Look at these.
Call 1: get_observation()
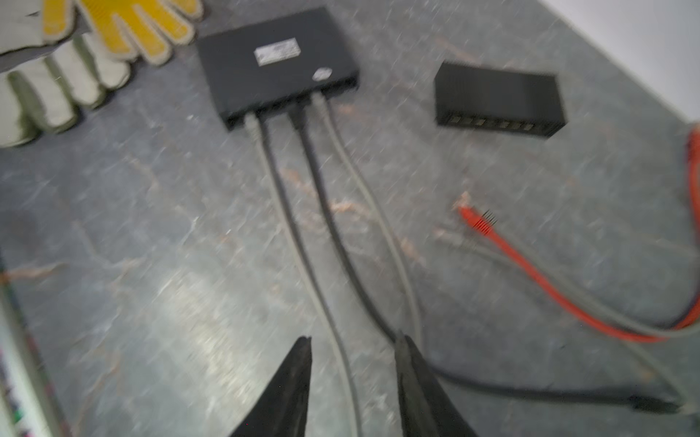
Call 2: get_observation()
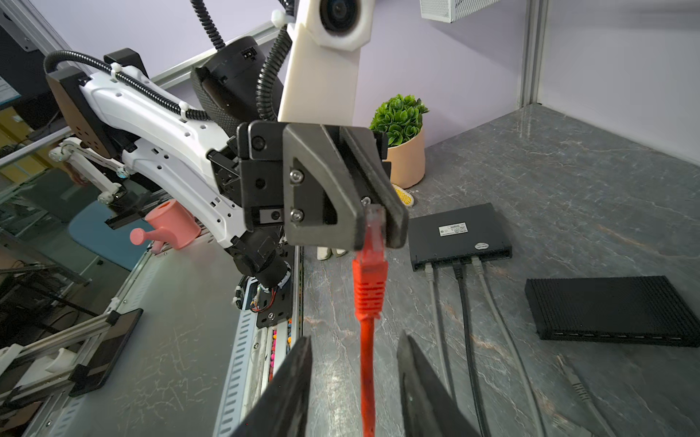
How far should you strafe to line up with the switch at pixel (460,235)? Right 19.2 centimetres.
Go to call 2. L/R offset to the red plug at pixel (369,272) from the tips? Right 0.7 centimetres.
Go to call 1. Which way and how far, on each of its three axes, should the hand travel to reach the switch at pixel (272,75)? Left 8.4 centimetres, up 8.9 centimetres, forward 23.9 centimetres.
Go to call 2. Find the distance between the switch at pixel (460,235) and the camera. 43.3 centimetres.
